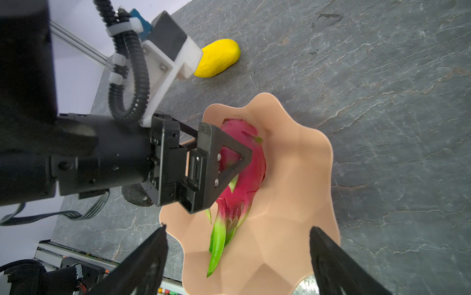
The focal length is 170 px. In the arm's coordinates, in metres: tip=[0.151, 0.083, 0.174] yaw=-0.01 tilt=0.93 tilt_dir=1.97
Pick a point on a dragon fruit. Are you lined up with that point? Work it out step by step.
Dragon fruit: at (234, 200)
Spot straight below the gripper: (288, 220)
Gap right in the picture ≈ -0.051 m
Gap up in the picture ≈ 0.023 m
Picture right, in the arm's axes = (cos(yaw), sin(yaw)) = (cos(-0.01), sin(-0.01)) = (1.000, -0.010)
Picture up, in the arm's axes = (-sin(yaw), cos(yaw)) = (0.010, 1.000)
Move = gap right × picture right + gap up × picture up = -0.051 × (1.000, -0.010) + 0.023 × (0.010, 1.000) = (-0.051, 0.024) m
Target = tip + move = (0.151, 0.083) + (-0.051, 0.024) = (0.100, 0.107) m
Distance to move = √((-0.051)² + 0.024²) = 0.056 m
Lined up (within 0.02 m)? 0.056 ≥ 0.02, so no
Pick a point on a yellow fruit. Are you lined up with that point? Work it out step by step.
Yellow fruit: at (221, 53)
Spot straight below the gripper: (288, 220)
Gap right in the picture ≈ -0.095 m
Gap up in the picture ≈ 0.290 m
Picture right, in the arm's axes = (cos(yaw), sin(yaw)) = (cos(-0.01), sin(-0.01)) = (1.000, -0.010)
Picture up, in the arm's axes = (-sin(yaw), cos(yaw)) = (0.010, 1.000)
Move = gap right × picture right + gap up × picture up = -0.095 × (1.000, -0.010) + 0.290 × (0.010, 1.000) = (-0.092, 0.291) m
Target = tip + move = (0.151, 0.083) + (-0.092, 0.291) = (0.059, 0.374) m
Distance to move = √((-0.092)² + 0.291²) = 0.305 m
Lined up (within 0.02 m)? 0.305 ≥ 0.02, so no
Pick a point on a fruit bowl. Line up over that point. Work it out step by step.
Fruit bowl: at (265, 258)
Spot straight below the gripper: (288, 220)
Gap right in the picture ≈ -0.033 m
Gap up in the picture ≈ -0.041 m
Picture right, in the arm's axes = (cos(yaw), sin(yaw)) = (cos(-0.01), sin(-0.01)) = (1.000, -0.010)
Picture up, in the arm's axes = (-sin(yaw), cos(yaw)) = (0.010, 1.000)
Move = gap right × picture right + gap up × picture up = -0.033 × (1.000, -0.010) + (-0.041) × (0.010, 1.000) = (-0.033, -0.041) m
Target = tip + move = (0.151, 0.083) + (-0.033, -0.041) = (0.118, 0.042) m
Distance to move = √((-0.033)² + (-0.041)²) = 0.053 m
Lined up to begin with (within 0.02 m)? 0.053 ≥ 0.02, so no
